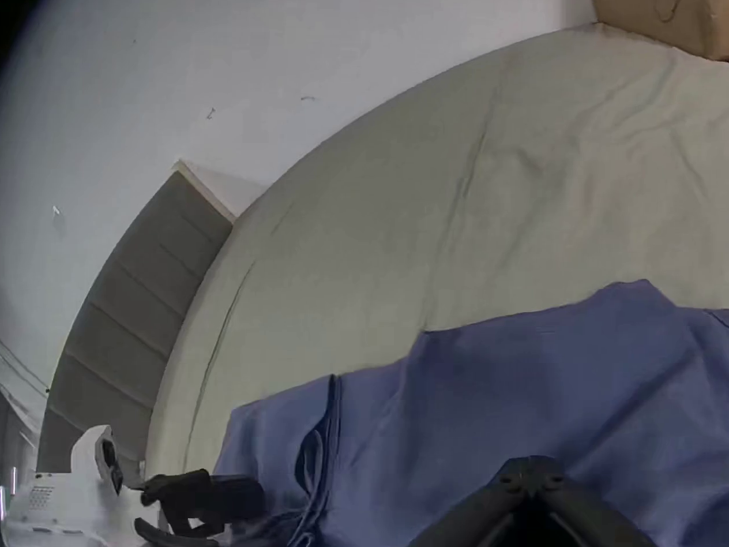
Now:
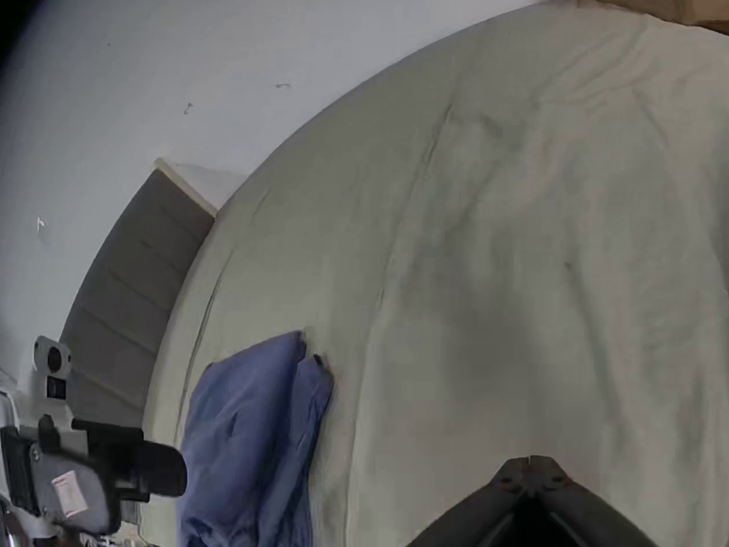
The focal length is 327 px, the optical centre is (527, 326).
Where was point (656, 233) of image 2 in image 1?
[696, 286]
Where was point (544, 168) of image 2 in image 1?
[586, 212]
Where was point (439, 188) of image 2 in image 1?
[479, 224]
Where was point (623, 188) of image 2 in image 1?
[664, 238]
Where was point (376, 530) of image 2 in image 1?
out of view
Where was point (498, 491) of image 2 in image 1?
on the gripper
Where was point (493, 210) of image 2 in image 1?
[536, 252]
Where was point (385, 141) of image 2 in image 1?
[418, 166]
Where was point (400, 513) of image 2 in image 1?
hidden
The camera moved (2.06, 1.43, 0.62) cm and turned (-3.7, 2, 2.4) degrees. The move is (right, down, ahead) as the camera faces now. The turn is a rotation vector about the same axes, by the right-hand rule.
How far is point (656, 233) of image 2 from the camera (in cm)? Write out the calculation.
Match in image 1: (696, 286)
Lens distortion: too large to triangulate
Depth by eye: about 18.2 cm
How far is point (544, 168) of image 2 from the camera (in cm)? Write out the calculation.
Match in image 1: (586, 212)
Lens distortion: too large to triangulate
Depth by eye: about 23.6 cm
